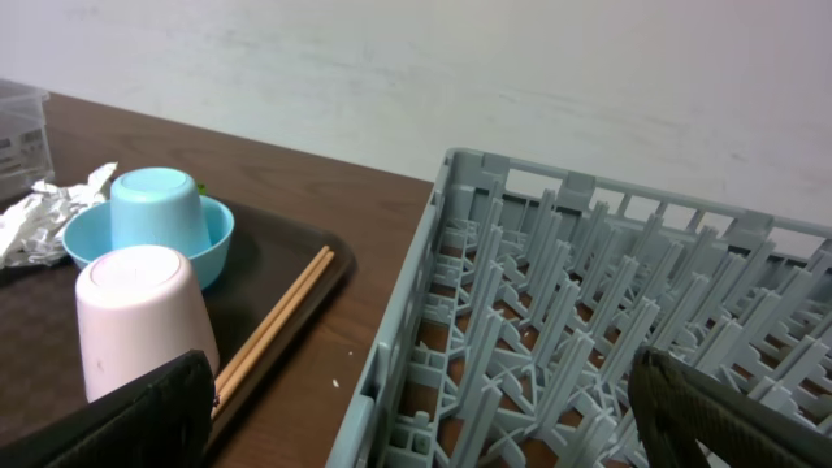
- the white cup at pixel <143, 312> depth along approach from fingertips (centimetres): 11
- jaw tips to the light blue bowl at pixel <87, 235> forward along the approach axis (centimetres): 21
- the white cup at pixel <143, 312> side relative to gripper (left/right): left
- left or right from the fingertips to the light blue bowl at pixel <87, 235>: left
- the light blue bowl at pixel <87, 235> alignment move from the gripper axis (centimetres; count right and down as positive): [-25, 6]
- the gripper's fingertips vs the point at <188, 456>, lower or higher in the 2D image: higher
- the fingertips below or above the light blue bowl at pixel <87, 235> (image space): below
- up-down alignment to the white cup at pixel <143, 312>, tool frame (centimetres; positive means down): 6
